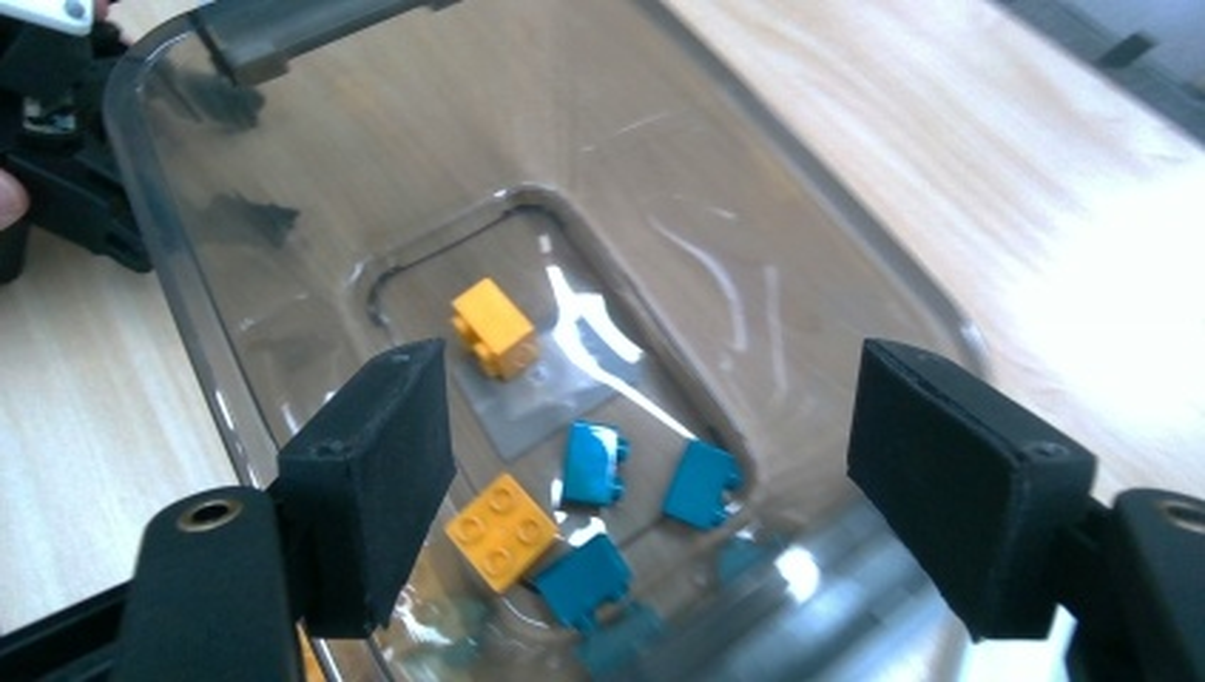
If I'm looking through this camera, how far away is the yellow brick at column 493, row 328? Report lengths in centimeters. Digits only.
25.0

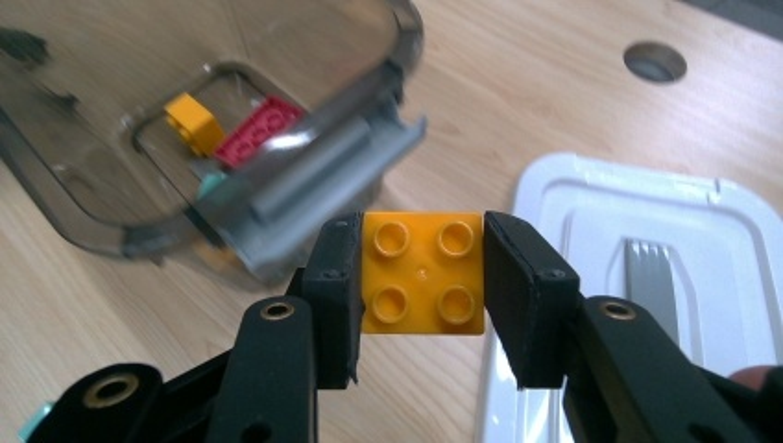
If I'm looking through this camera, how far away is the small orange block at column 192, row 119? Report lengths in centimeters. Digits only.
26.8

